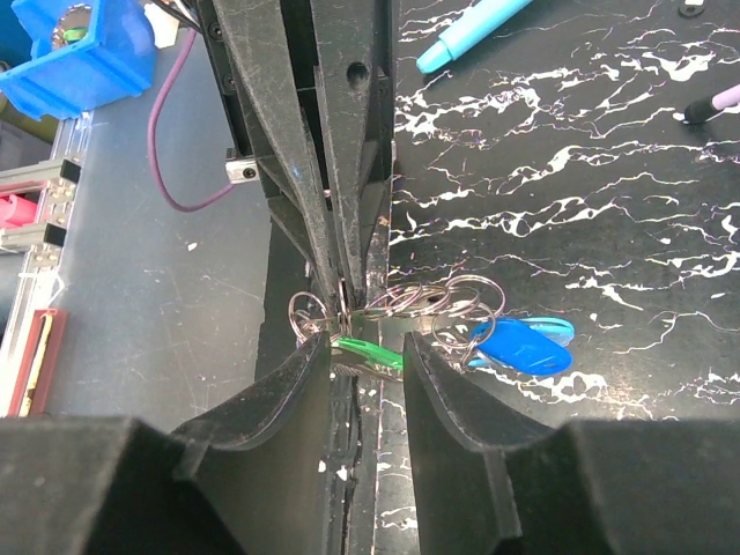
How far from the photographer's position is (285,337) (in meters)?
0.509

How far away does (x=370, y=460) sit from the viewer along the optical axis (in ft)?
1.456

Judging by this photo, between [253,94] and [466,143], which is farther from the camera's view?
[466,143]

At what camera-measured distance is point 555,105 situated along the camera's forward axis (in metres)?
0.462

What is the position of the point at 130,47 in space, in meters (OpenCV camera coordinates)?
(-0.365, -0.355, 0.681)

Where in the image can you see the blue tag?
[523,345]

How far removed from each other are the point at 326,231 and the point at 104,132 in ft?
2.451

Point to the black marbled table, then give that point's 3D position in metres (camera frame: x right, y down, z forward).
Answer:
(601, 174), at (0.220, -0.103, 0.428)

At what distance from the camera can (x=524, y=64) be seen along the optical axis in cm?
48.7

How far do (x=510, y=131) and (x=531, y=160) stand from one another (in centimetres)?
4.2

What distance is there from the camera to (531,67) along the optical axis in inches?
18.98

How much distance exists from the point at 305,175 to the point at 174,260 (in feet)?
1.665

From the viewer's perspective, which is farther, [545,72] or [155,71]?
[155,71]

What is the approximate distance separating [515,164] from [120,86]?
61.2 centimetres

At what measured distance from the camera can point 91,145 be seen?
73.5 cm

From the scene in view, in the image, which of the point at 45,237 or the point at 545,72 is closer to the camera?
the point at 545,72

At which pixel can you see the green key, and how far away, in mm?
(370, 353), 168 mm

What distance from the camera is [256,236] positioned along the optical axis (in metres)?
0.561

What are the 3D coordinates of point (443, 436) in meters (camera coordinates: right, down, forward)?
(0.012, 0.025, 0.074)

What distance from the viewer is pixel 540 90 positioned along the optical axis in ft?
1.549
